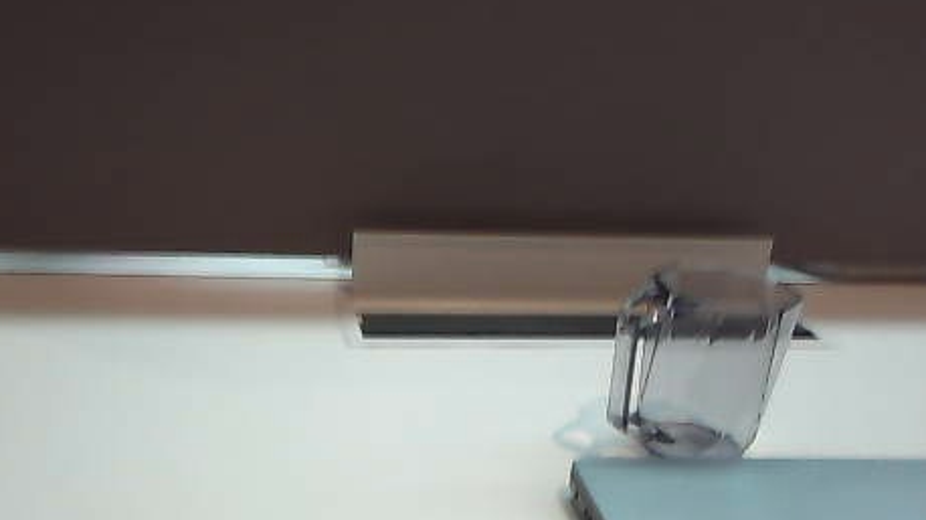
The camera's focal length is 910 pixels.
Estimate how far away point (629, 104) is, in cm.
76.2
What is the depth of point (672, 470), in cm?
50.0
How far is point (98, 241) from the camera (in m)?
0.77
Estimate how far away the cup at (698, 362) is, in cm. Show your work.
Actual span: about 9.1 cm
Edges: (614, 353), (778, 371)
Apparent span = sqrt((778 - 614)^2 + (371 - 353)^2) = 165 px
Distance from the camera = focal length * actual span / apparent span = 910 * 9.1 / 165 = 50.2 cm
